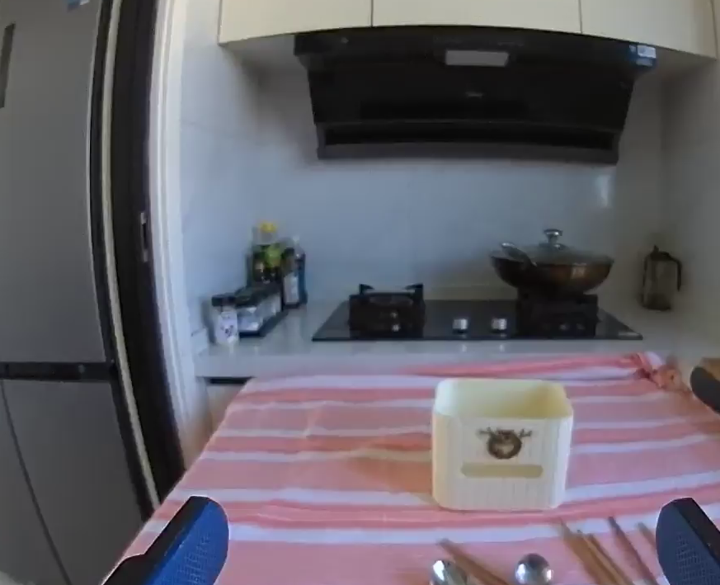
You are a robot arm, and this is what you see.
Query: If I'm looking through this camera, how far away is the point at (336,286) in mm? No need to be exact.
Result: 1592 millimetres
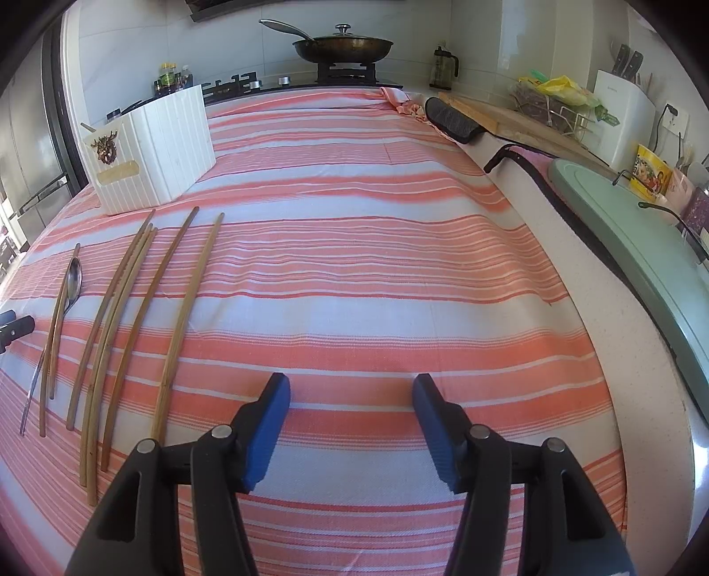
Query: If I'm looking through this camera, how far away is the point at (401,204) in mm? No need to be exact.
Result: 217 millimetres
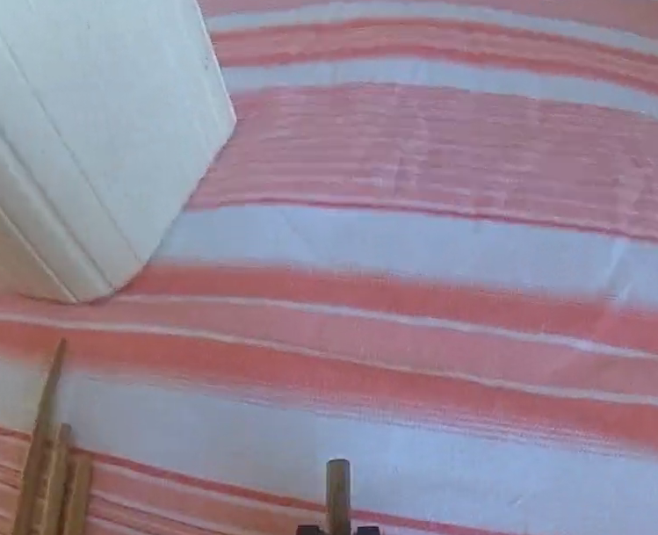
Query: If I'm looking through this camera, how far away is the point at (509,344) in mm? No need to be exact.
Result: 152 millimetres
